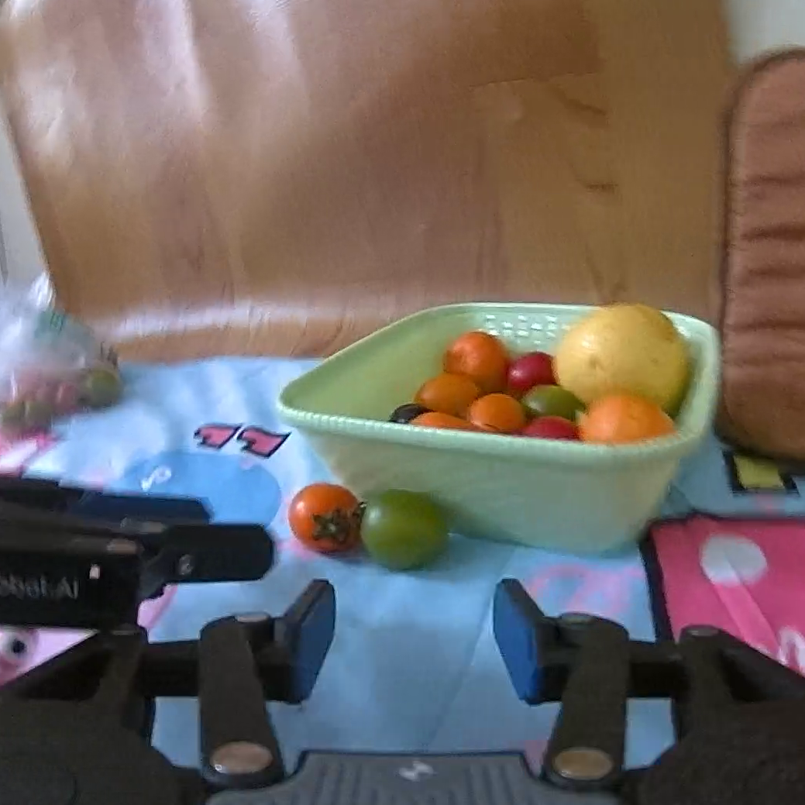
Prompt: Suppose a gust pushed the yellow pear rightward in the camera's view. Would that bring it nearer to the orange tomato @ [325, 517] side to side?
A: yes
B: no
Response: B

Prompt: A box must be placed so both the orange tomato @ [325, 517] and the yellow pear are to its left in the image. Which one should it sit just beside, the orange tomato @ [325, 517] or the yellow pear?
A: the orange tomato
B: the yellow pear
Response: B

